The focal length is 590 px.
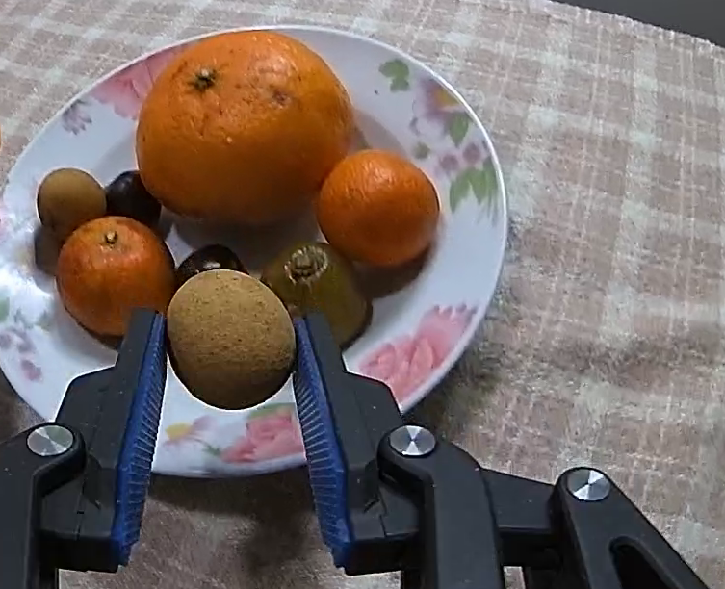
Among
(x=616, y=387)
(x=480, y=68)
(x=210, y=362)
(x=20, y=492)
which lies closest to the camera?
(x=20, y=492)

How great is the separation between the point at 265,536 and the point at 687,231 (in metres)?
0.185

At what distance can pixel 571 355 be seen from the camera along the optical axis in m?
0.189

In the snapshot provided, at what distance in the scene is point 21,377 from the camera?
0.511ft

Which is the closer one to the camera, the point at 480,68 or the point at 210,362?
the point at 210,362

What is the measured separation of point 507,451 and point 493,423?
10 mm

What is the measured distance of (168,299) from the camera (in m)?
0.179

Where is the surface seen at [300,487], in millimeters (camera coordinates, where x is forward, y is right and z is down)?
(171, -16, 58)

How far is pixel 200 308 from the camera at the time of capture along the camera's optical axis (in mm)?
114

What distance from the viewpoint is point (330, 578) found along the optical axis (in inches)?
6.20

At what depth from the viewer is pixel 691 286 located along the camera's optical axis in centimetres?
19.9

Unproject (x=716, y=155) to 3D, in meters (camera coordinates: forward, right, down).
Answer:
(0.226, 0.162, -0.051)

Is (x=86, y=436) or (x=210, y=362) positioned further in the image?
(x=210, y=362)

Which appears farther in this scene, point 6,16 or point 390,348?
point 6,16

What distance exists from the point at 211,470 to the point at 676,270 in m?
0.173

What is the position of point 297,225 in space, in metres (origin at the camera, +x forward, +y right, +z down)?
(0.208, -0.023, -0.024)

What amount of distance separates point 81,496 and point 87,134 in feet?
0.596

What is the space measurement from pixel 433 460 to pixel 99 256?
0.127 meters

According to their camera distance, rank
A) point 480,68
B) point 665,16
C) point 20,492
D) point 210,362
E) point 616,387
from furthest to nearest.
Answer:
point 665,16 → point 480,68 → point 616,387 → point 210,362 → point 20,492

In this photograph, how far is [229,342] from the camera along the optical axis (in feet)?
0.367

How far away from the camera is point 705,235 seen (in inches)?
8.22

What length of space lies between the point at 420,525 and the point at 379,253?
10.8 centimetres

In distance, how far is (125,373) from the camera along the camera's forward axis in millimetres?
94
